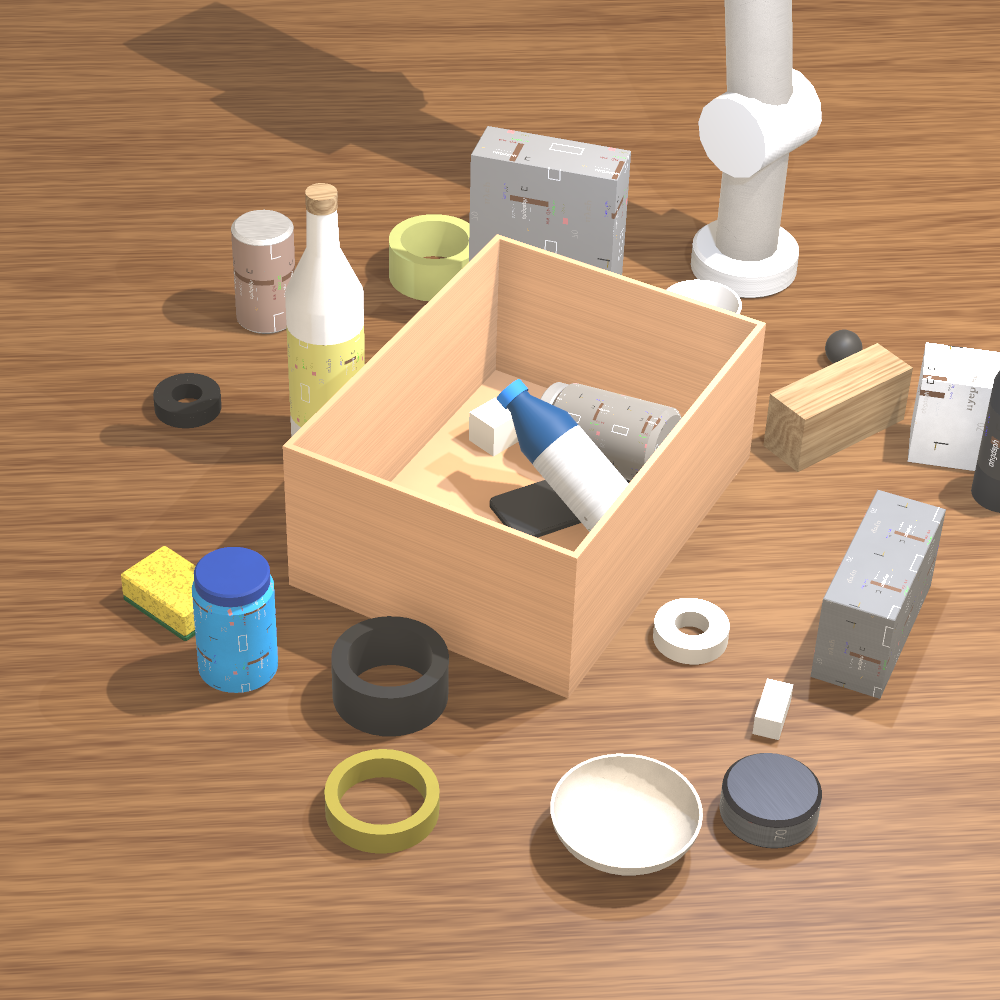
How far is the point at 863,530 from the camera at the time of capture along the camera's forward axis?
209.4 cm

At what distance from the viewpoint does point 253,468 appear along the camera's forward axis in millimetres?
2295

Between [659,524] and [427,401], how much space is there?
303 mm

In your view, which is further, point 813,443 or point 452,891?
point 813,443

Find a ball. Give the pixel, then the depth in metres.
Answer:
(842,345), 2.423 metres

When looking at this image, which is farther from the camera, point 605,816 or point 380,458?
point 380,458

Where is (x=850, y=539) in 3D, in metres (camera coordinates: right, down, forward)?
(0.344, 0.039, 2.235)

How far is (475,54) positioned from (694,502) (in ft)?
3.167

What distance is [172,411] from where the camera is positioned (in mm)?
2331

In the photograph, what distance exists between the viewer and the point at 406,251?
2.512 meters

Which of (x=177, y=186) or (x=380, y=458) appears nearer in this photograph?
(x=380, y=458)

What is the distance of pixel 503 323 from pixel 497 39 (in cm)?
72.8

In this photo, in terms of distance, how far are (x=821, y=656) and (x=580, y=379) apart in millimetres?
458

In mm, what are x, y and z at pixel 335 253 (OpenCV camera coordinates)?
(-157, -235, 2170)

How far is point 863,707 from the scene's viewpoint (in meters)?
2.059

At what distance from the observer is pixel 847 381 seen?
231.8 cm

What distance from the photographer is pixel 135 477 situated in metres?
2.279

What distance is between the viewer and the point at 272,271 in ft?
7.920
